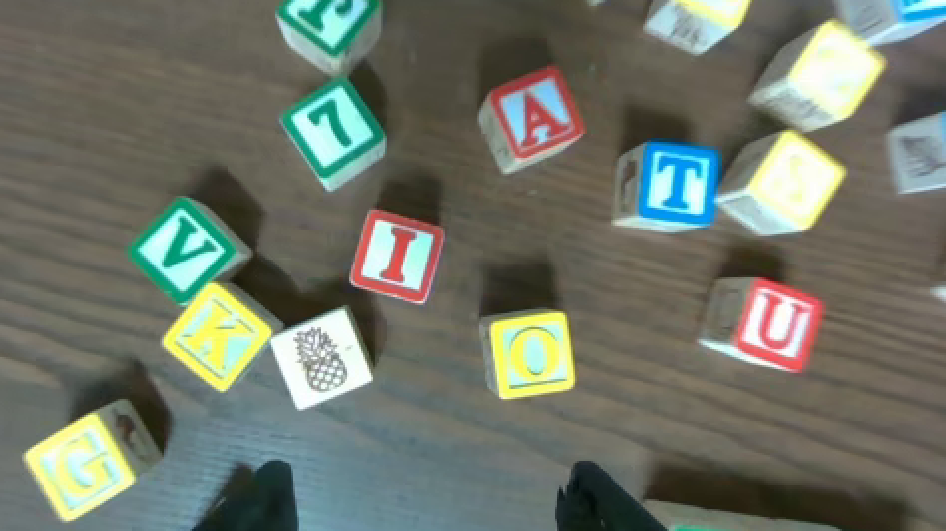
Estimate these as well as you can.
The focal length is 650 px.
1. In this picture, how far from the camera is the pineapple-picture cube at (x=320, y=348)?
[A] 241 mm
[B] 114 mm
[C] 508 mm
A
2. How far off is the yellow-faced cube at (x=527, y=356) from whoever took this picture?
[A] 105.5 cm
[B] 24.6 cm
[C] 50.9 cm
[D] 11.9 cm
B
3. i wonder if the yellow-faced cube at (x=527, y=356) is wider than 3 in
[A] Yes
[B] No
B
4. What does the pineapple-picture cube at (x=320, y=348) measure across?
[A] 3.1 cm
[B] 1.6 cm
A
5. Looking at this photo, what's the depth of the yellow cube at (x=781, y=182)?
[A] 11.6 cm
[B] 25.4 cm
B
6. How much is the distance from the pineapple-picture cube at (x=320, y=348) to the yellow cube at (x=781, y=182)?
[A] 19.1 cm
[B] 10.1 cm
A
